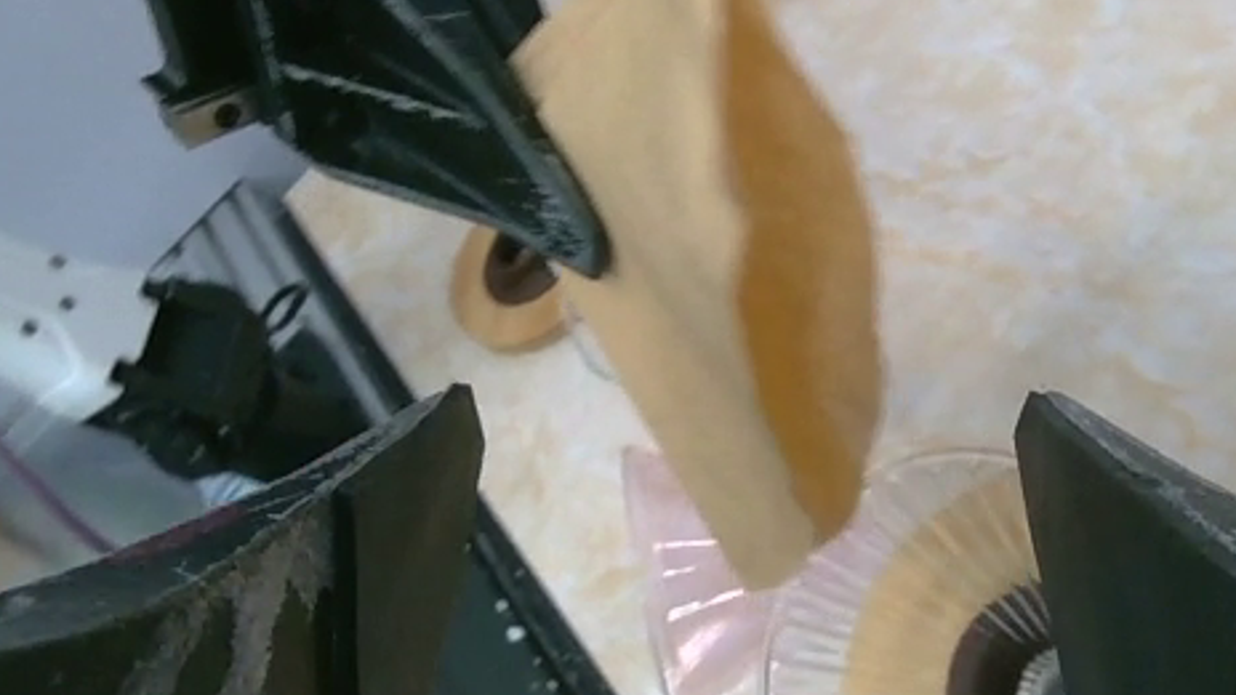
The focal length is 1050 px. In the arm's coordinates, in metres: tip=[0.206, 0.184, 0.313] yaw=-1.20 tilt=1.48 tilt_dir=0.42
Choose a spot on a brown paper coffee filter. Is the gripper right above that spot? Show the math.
Brown paper coffee filter: pixel (731, 312)
Going straight down, the gripper lands at: (1011, 673)
Error right in the picture ≈ -0.002 m
Error up in the picture ≈ 0.017 m
Picture right, in the arm's axes = (cos(yaw), sin(yaw)) = (cos(-1.20), sin(-1.20)) = (0.362, -0.932)
Picture up, in the arm's axes = (-sin(yaw), cos(yaw)) = (0.932, 0.362)
Move = error right · picture right + error up · picture up = -0.002 · (0.362, -0.932) + 0.017 · (0.932, 0.362) = (0.015, 0.008) m
Goal = tip + move = (0.206, 0.184) + (0.015, 0.008) = (0.221, 0.192) m
Distance to move = √(0.015² + 0.008²) = 0.017 m
Lined up (within 0.02 m)? 0.017 < 0.02, so yes
